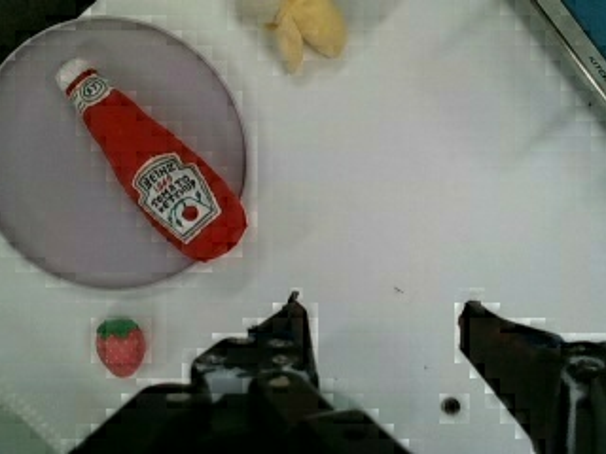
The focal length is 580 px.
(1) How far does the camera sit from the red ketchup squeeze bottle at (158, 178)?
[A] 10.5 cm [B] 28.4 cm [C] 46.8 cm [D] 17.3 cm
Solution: [C]
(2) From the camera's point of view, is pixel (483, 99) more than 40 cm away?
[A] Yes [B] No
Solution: [A]
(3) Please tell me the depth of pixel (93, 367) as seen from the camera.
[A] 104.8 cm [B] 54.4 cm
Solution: [B]
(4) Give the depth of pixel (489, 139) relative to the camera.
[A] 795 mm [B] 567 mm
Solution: [B]
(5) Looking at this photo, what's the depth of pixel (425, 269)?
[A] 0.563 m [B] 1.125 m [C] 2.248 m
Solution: [A]
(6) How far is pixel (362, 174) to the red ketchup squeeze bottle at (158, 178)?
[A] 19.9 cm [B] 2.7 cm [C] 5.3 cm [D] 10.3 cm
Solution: [A]
